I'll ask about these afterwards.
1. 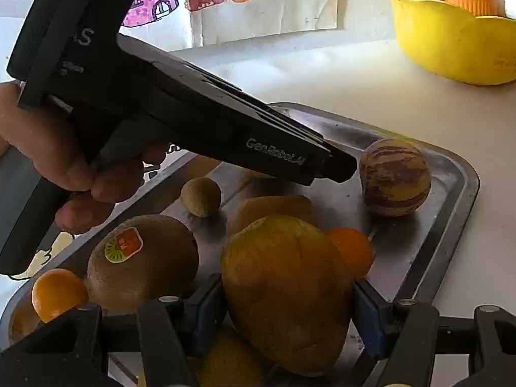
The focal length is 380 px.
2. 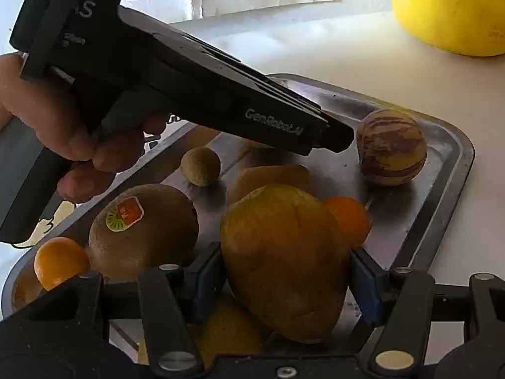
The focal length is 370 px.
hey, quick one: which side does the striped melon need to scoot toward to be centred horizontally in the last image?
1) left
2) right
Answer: 1)
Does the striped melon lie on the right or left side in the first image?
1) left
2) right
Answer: 2)
